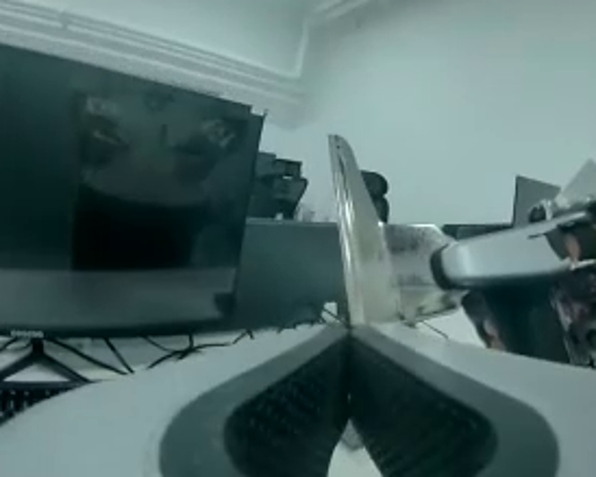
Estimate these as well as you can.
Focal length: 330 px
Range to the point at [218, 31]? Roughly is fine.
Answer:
3.20 metres.
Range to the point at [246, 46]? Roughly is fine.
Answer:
3.40 metres.
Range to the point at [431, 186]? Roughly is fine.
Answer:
2.44 metres.
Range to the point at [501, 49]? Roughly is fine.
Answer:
1.80 metres.
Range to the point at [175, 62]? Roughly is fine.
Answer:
3.06 metres.
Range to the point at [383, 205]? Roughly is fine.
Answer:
2.13 metres.
